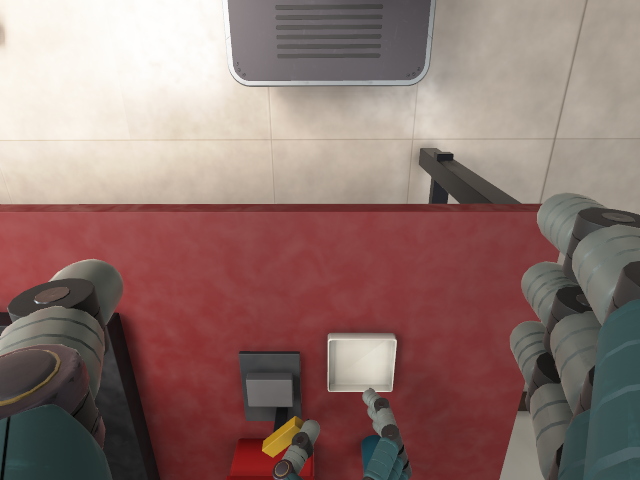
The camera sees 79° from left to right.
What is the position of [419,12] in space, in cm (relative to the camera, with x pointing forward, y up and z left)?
(96.6, 57.0, -24.9)

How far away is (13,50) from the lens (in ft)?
4.13

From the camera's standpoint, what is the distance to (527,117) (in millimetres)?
1328

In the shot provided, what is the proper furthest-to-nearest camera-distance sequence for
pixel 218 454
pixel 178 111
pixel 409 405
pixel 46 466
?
pixel 178 111 → pixel 218 454 → pixel 409 405 → pixel 46 466

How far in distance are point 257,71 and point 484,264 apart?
75.2 cm

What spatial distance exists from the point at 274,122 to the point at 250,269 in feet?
2.62

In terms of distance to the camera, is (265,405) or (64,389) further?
(265,405)

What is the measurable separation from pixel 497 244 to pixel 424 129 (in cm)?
78.7

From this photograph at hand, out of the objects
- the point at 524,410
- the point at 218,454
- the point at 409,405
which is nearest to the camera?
the point at 409,405

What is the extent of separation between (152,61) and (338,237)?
1023mm

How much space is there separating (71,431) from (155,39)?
1417 millimetres

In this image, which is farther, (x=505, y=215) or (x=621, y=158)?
(x=621, y=158)

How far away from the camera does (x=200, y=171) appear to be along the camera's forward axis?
141.3cm

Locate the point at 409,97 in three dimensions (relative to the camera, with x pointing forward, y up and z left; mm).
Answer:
(1306, 483, -303)

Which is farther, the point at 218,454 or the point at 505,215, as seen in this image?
the point at 218,454

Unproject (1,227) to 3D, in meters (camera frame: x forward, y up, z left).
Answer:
(0.664, 0.022, 0.549)

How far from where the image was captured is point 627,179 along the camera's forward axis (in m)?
1.41

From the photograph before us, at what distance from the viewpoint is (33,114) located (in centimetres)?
133.9

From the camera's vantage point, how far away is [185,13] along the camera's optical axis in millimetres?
1214

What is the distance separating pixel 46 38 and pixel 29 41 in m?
0.06

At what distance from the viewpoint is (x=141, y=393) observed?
2.655 feet

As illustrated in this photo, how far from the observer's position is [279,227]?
2.161 feet

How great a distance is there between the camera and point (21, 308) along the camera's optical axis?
0.503 ft
